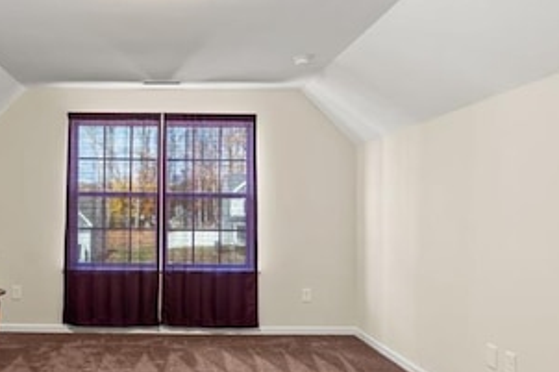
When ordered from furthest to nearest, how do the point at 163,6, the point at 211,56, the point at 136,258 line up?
the point at 136,258, the point at 211,56, the point at 163,6

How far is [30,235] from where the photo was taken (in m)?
4.01

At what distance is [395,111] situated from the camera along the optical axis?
12.7ft

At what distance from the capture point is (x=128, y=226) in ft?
13.8

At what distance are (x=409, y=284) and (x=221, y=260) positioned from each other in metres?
1.58

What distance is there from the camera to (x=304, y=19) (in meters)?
2.97

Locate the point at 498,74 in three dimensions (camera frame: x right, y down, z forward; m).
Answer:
(1.07, -0.57, 2.89)

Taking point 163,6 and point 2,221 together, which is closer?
point 163,6

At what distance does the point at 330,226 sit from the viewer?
474 centimetres

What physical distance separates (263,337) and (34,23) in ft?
10.7

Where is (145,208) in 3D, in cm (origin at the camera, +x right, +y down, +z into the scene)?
(-127, 21, 425)

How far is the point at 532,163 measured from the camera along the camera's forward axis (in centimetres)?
280

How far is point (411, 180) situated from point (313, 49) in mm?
1222

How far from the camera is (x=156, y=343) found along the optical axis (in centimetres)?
393

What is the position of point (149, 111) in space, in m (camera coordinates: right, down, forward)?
(-1.25, -0.70, 4.35)

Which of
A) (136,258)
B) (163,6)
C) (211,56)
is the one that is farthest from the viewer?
(136,258)

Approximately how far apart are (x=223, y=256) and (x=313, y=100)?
1.69 m

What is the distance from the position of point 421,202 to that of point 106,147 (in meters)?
2.66

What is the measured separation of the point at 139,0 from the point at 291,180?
2507 millimetres

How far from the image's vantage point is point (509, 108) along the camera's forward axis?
116 inches

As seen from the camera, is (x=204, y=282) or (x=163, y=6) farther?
(x=204, y=282)

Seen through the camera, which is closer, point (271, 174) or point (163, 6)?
point (163, 6)

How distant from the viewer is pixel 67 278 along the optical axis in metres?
3.99
